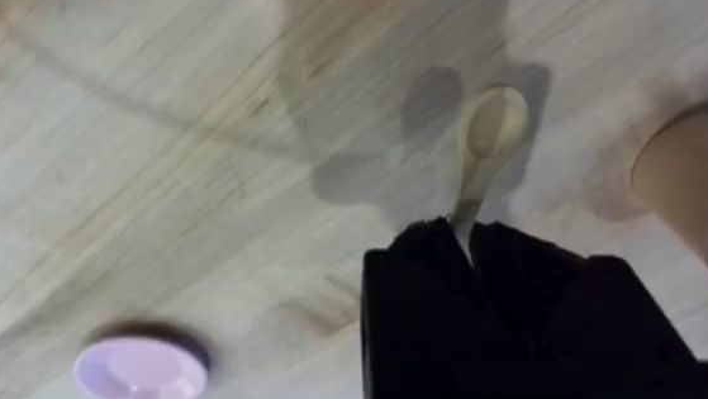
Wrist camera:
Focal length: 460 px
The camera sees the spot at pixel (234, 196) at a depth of 229 mm.
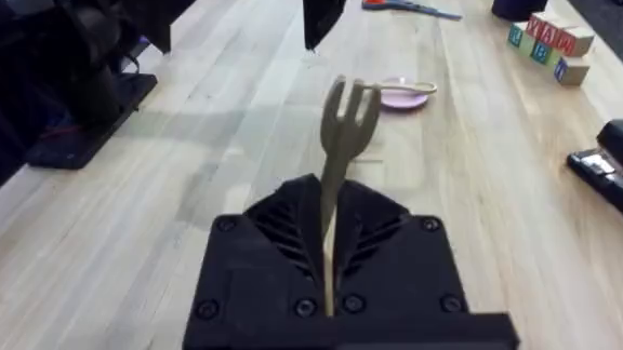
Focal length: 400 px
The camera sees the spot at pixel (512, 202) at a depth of 389 mm.
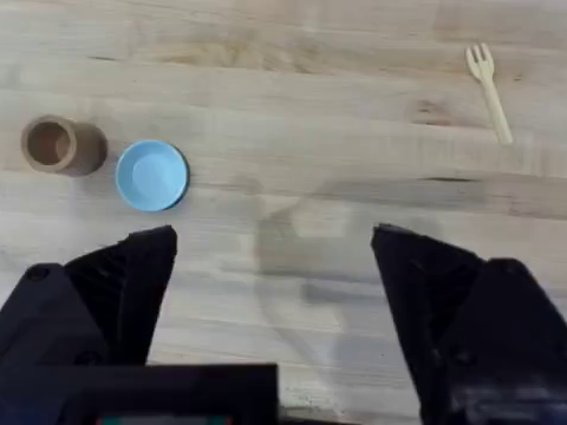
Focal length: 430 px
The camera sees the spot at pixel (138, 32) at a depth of 476 mm.
